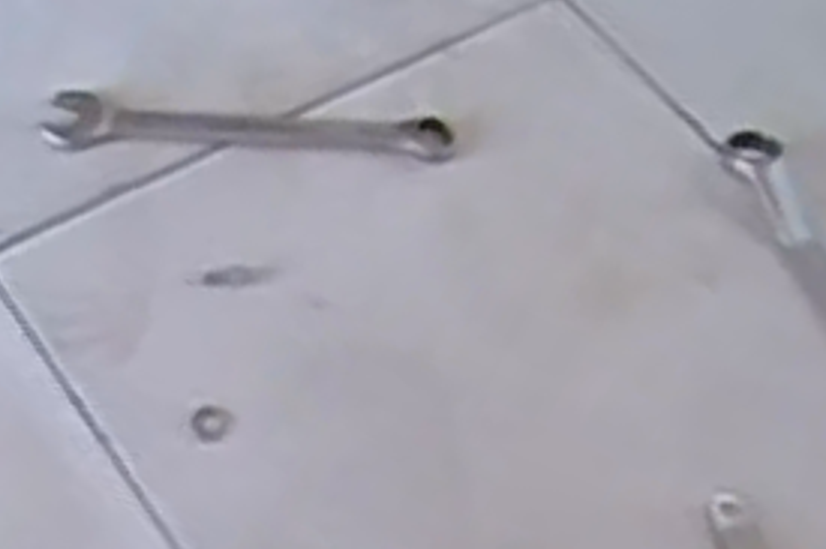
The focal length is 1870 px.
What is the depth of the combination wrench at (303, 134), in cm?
81.0
